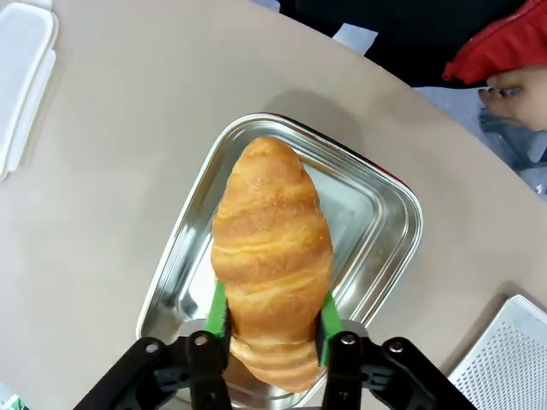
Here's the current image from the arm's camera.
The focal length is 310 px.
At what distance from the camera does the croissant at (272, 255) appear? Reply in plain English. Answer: Its depth is about 11.7 cm.
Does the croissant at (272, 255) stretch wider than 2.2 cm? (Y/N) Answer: Y
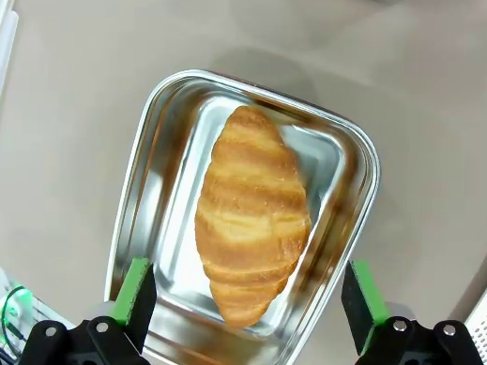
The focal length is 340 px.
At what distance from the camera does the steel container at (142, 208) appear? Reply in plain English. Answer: Its depth is about 20.4 cm.
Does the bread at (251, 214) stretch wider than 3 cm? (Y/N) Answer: Y
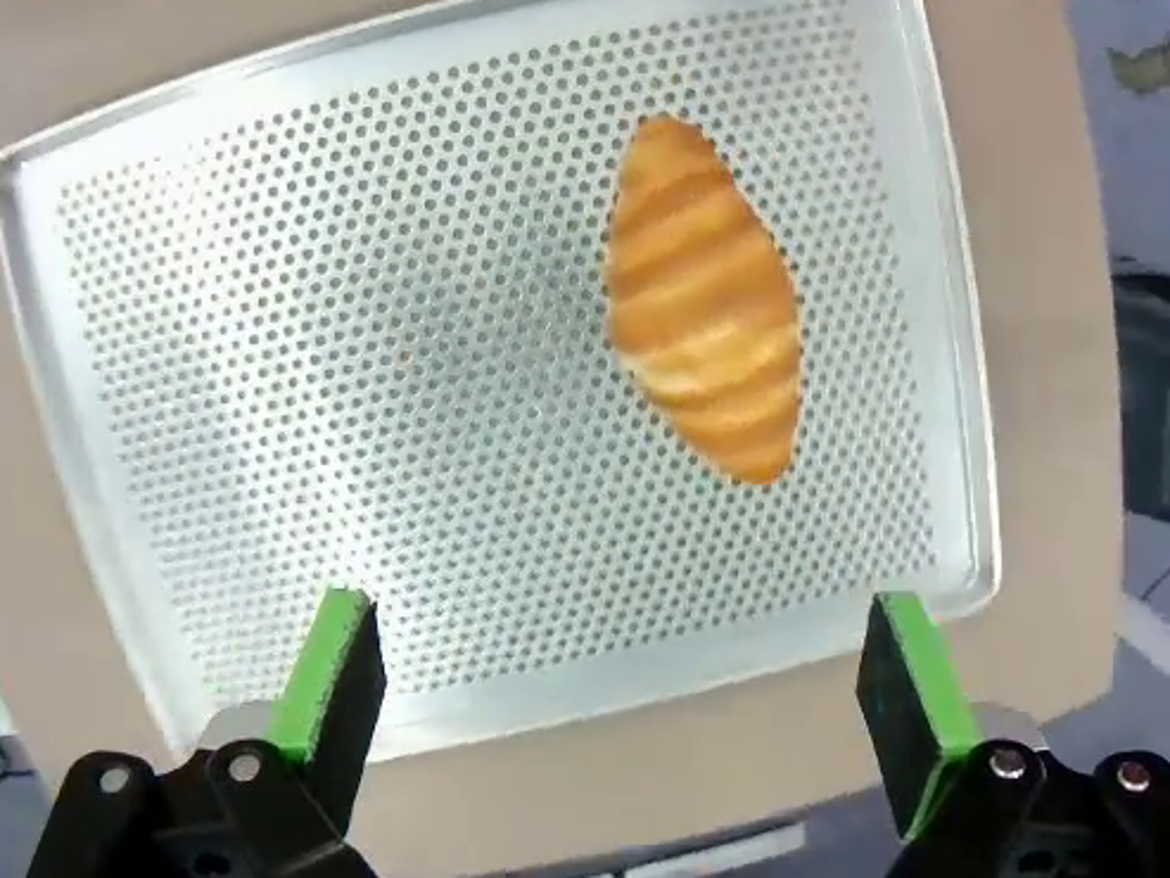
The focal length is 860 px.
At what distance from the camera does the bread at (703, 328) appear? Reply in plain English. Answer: Its depth is about 30.2 cm.
